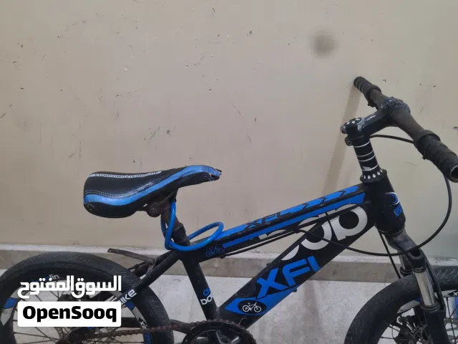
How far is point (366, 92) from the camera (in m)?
0.812
